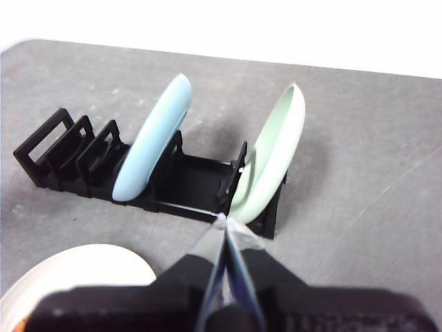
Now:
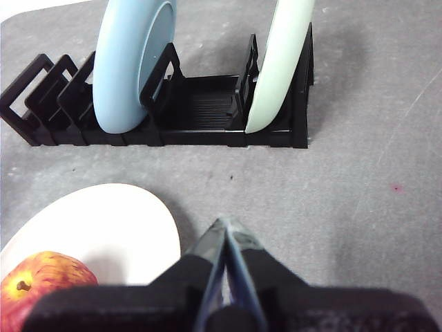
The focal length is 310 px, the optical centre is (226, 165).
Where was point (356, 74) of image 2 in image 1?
[318, 182]
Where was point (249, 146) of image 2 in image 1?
hidden
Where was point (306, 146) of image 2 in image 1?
[272, 238]
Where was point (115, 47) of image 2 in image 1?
[143, 152]
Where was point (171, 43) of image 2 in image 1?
[179, 130]
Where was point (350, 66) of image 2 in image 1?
[315, 173]
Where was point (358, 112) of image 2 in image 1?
[315, 217]
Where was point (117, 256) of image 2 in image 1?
hidden
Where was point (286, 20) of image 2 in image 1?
[271, 171]
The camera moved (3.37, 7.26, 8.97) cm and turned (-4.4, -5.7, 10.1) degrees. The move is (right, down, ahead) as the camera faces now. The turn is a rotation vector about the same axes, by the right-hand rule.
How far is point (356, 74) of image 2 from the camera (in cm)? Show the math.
Match in image 1: (318, 182)
Lens distortion: small
Without the rotation = (318, 182) rotated by (4.4, 5.7, -10.1) degrees = (352, 139)
Shift in y = 139 - 74 = 65 px
Pixels from centre = 139 - 165 = -26 px
Depth = (focal length * move down - pixels from centre * move ahead) / shift = (310 * 7.26 - (-26) * 8.97) / 65 = (2250.6 - (-233.22)) / 65 = 2483.82 / 65 = 38.2 cm
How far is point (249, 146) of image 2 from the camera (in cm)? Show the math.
Match in image 1: hidden, so can't triangulate
Depth by eye: about 36.0 cm
